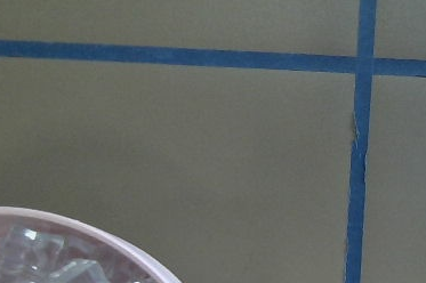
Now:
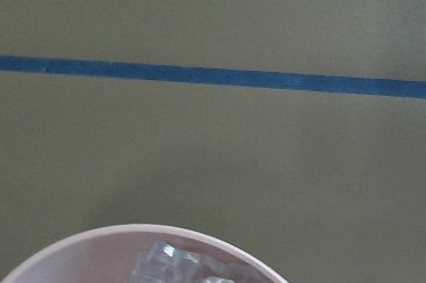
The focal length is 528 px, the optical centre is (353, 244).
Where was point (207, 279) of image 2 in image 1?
[72, 260]
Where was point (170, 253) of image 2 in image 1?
[32, 237]
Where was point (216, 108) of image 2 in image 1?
[84, 85]
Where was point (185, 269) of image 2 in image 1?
[51, 253]
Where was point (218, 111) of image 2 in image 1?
[86, 87]
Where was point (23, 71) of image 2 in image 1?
out of view
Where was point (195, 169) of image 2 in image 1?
[66, 148]
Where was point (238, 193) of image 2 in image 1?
[112, 172]
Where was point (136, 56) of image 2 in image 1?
out of view
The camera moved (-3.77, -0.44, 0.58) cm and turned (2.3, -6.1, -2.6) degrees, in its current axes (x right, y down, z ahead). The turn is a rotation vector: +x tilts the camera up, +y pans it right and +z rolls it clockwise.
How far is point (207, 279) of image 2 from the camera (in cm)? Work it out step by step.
Match in image 1: (72, 260)
Lens distortion: small
Without the rotation = (72, 260) rotated by (-2.3, 6.1, 2.6) degrees = (139, 269)
Disparity in x = 139 - 207 = -68 px
Pixels from centre = 139 - 353 = -214 px
Depth = (focal length × move right - pixels from centre × move ahead) / disparity = (528 × (-3.77) - (-214) × 0.58) / (-68) = (-1990.56 - (-124.12)) / (-68) = -1866.44 / (-68) = 27.4 cm
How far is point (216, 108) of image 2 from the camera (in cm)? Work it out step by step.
Match in image 1: (84, 85)
Lens distortion: small
Without the rotation = (84, 85) rotated by (-2.3, 6.1, 2.6) degrees = (160, 104)
Disparity in x = 160 - 216 = -56 px
Pixels from centre = 160 - 353 = -193 px
Depth = (focal length × move right - pixels from centre × move ahead) / disparity = (528 × (-3.77) - (-193) × 0.58) / (-56) = (-1990.56 - (-111.94)) / (-56) = -1878.62 / (-56) = 33.5 cm
